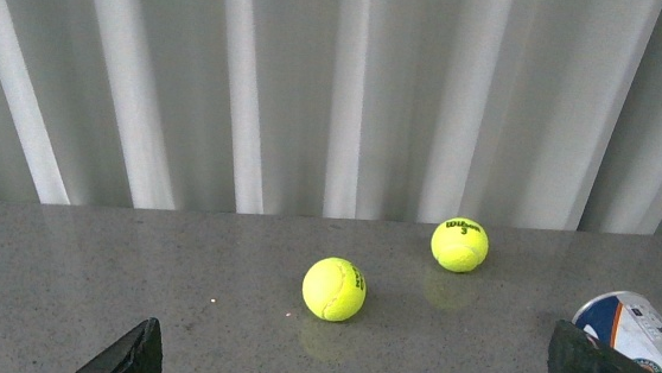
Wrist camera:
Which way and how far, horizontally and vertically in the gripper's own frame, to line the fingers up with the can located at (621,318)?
Move the gripper 9.0 inches to the right and 6.3 inches down.
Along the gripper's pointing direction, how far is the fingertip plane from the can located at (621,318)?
7.8 inches ahead.
